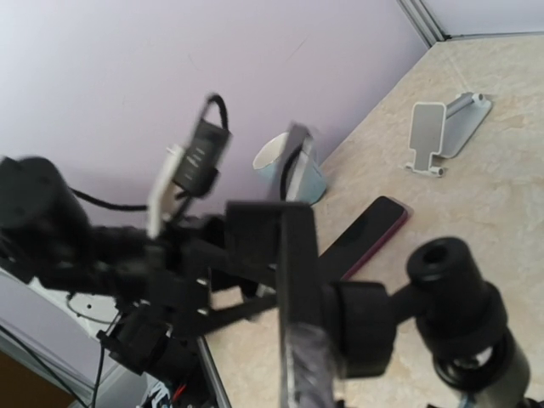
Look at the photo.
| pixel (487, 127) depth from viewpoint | 53.8 cm |
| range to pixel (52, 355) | 76.4 cm |
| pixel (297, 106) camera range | 81.3 cm |
